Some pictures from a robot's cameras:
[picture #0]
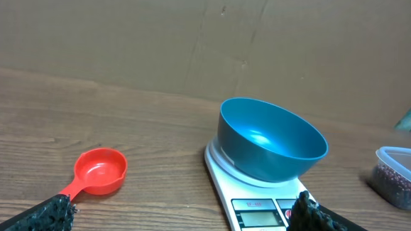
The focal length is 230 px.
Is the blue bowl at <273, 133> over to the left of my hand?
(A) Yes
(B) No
B
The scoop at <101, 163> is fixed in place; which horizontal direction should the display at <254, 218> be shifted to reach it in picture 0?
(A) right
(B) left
B
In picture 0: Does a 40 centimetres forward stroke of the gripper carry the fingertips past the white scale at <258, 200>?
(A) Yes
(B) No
A
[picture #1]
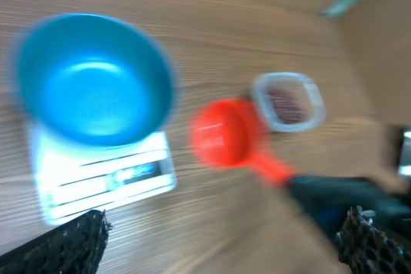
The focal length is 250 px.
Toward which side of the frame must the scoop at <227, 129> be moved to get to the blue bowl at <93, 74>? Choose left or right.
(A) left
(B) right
A
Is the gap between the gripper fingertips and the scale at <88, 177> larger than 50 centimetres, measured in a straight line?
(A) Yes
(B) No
B
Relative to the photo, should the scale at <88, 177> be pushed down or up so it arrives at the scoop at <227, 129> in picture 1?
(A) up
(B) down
A
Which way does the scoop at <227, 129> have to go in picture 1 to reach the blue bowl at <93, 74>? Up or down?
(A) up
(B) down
A
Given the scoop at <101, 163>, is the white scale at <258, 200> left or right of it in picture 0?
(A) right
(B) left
A
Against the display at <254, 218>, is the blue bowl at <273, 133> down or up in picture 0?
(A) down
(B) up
B
